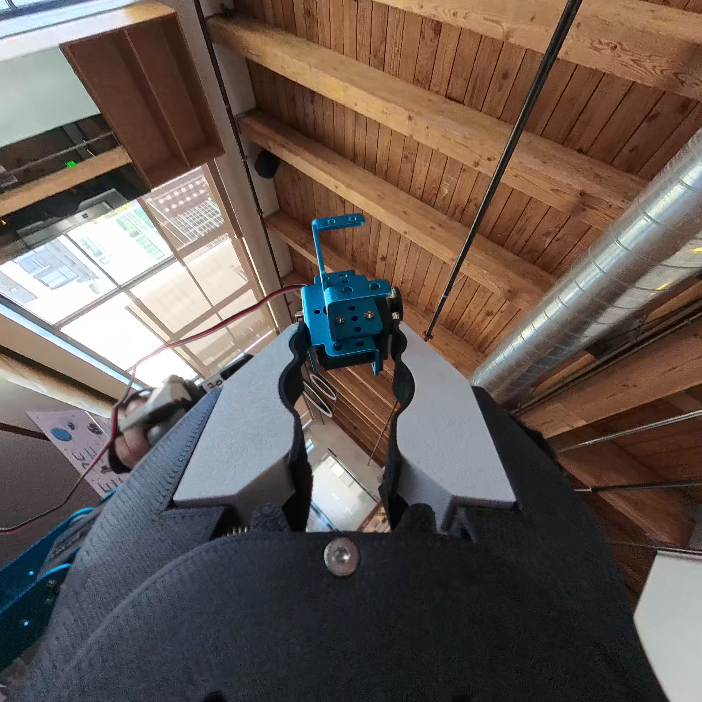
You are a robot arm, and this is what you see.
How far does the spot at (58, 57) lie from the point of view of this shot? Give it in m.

1.86 m.

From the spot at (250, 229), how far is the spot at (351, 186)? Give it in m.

2.08 m.

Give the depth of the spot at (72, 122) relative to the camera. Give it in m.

2.08 m.

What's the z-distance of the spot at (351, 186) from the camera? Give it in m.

2.57 m.

